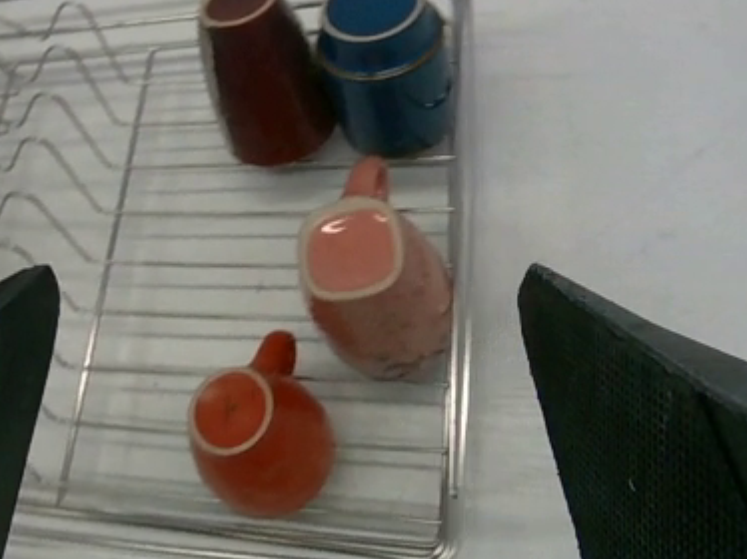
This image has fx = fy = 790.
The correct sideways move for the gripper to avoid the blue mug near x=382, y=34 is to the left.
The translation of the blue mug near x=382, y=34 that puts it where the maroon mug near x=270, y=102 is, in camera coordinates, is 5 cm to the left, 3 cm down and 5 cm forward.
